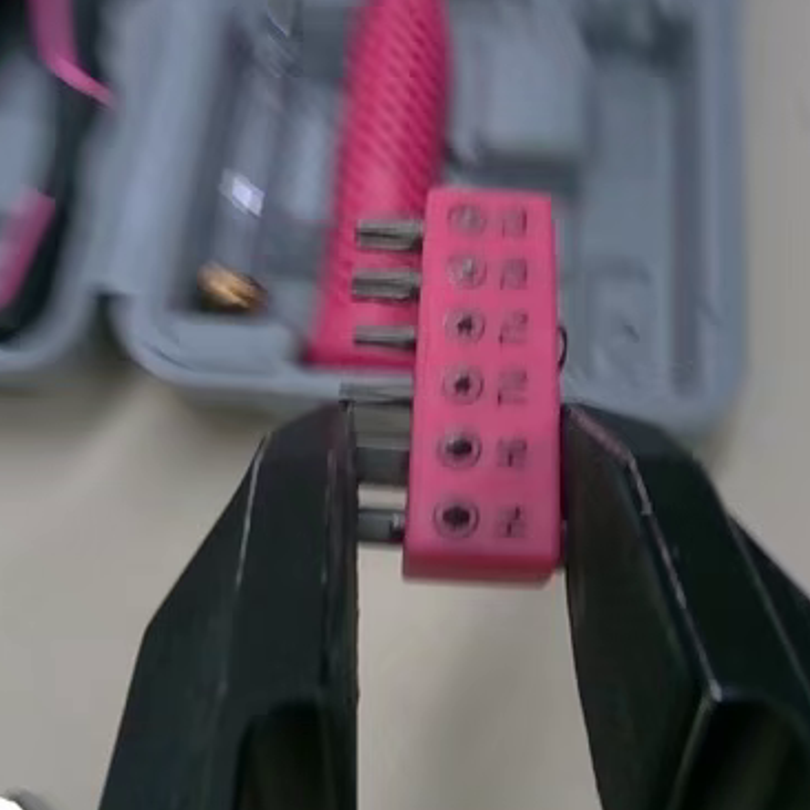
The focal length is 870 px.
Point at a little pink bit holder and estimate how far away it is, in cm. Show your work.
Position in the image: (476, 392)
Endpoints: (414, 383), (557, 388)
Span in pixels = √((557 - 414)² + (388 - 383)²) = 143 px
Physical span ≈ 1.6 cm
Depth = focal length × physical span / span in pixels = 870 × 1.6 / 143 = 9.7 cm
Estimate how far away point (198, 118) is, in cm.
18.6
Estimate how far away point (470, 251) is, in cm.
10.3
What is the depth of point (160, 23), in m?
0.19
